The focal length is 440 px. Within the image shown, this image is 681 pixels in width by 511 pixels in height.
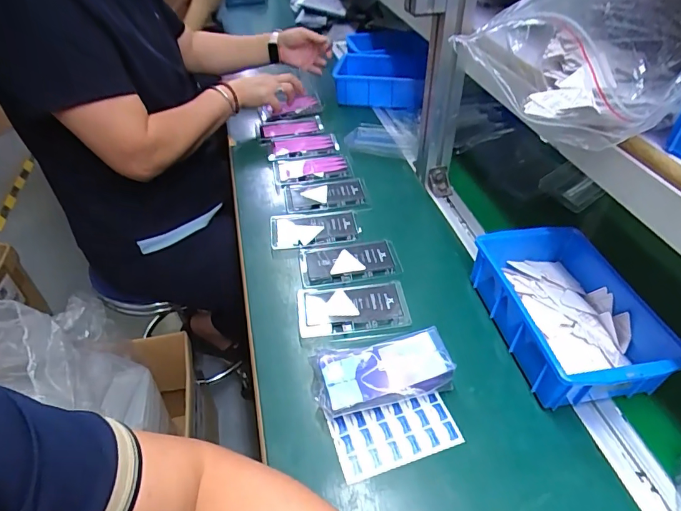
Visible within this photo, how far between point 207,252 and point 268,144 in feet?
0.781

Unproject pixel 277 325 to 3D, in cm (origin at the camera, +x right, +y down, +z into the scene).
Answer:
(-7.4, 8.3, 51.8)

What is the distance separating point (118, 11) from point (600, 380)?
32.99 inches

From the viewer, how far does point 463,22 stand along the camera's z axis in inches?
20.80

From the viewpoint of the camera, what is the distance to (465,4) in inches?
20.05

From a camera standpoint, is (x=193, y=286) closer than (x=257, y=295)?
No

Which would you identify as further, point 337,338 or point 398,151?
point 398,151

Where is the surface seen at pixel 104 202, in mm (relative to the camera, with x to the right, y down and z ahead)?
(-404, -90, 752)

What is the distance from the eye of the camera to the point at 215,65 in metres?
1.128

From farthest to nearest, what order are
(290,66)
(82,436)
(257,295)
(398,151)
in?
(290,66), (398,151), (257,295), (82,436)

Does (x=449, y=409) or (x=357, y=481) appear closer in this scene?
(x=357, y=481)

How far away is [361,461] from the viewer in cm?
39.8

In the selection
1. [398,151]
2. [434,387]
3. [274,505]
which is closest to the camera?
[274,505]

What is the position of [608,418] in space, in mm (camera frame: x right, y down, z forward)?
(261, 159, 429)

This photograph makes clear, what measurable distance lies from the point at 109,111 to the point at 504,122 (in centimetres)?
61.7

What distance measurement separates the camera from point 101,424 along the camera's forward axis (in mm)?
306

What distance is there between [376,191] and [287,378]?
1.164 feet

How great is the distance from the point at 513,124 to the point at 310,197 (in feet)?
1.185

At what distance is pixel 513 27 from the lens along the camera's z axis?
407 millimetres

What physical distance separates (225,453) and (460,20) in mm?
531

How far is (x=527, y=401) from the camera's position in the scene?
0.433 meters

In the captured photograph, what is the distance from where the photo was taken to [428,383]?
1.390 ft

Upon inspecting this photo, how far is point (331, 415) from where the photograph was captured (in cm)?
42.1
